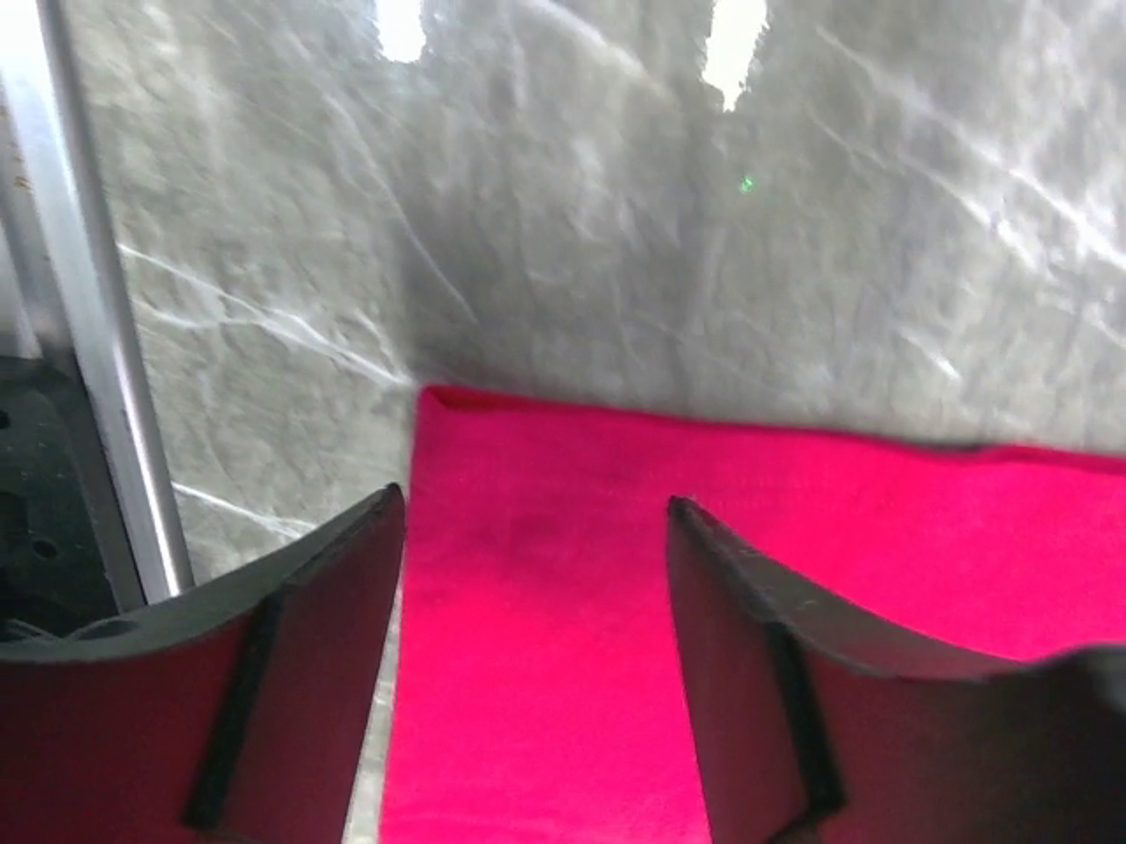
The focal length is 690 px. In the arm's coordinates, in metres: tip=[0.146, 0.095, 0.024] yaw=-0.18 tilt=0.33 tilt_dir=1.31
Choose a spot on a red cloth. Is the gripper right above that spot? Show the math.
Red cloth: at (541, 720)
Spot straight below the gripper: (534, 459)
Offset right in the image: about -0.001 m
Offset up in the image: about -0.103 m
Image right, in the arm's axes = (cos(yaw), sin(yaw)) = (cos(-0.18), sin(-0.18)) = (0.984, -0.179)
Image up, in the arm's axes = (-sin(yaw), cos(yaw)) = (0.179, 0.984)
Move = offset right * image right + offset up * image up = -0.001 * (0.984, -0.179) + (-0.103) * (0.179, 0.984) = (-0.019, -0.101) m
Target = tip + move = (0.146, 0.095) + (-0.019, -0.101) = (0.127, -0.006) m
Distance to move = sqrt((-0.019)^2 + (-0.101)^2) = 0.103 m
Lined up (within 0.02 m)? 0.103 >= 0.02, so no
